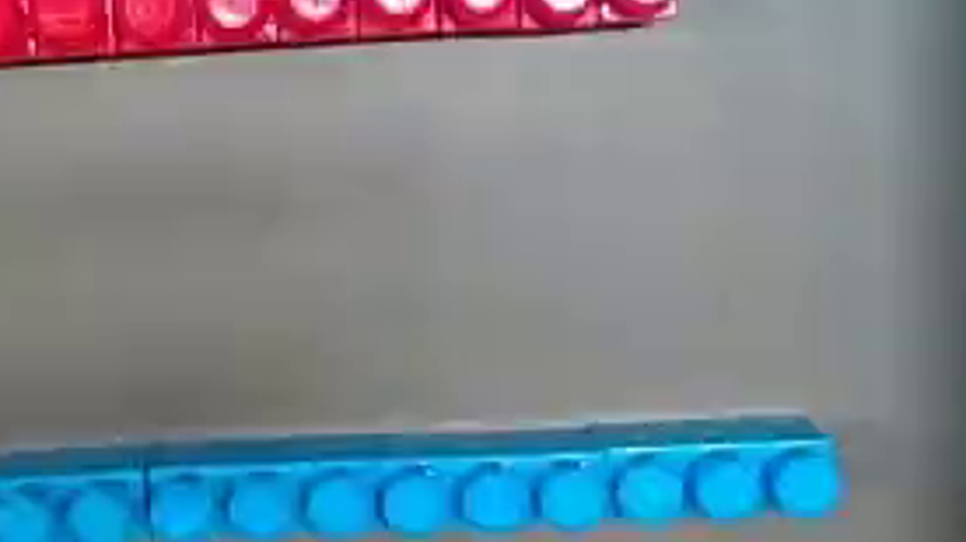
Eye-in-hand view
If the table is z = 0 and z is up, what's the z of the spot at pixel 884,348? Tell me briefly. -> Measured up from the table, the spot at pixel 884,348 is at 0 millimetres.
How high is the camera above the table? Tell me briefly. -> The camera is 571 millimetres above the table.
